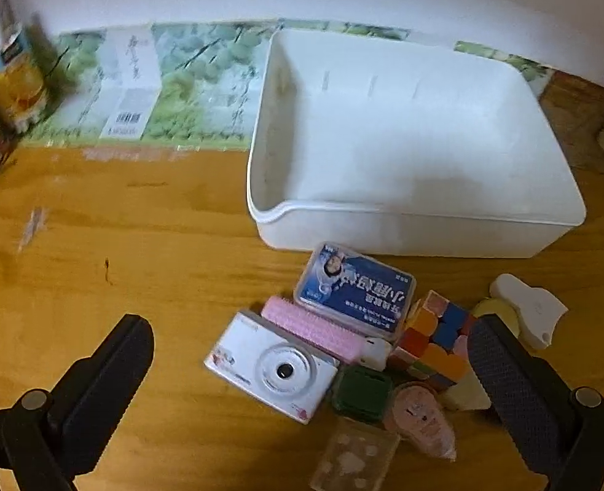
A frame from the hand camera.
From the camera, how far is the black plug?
No black plug visible.
How far from the camera would you say the spot at x=478, y=461 is?
Approximately 25.7cm.
Estimate how far from the lens the empty white bin at x=429, y=223 is.
Approximately 28.5cm.
In three-dimensional space, how far apart are the blue box at x=356, y=287 and the spot at x=82, y=123?
Approximately 39.2cm.
how far the green box at x=362, y=392 from the spot at x=221, y=353
Approximately 10.7cm.
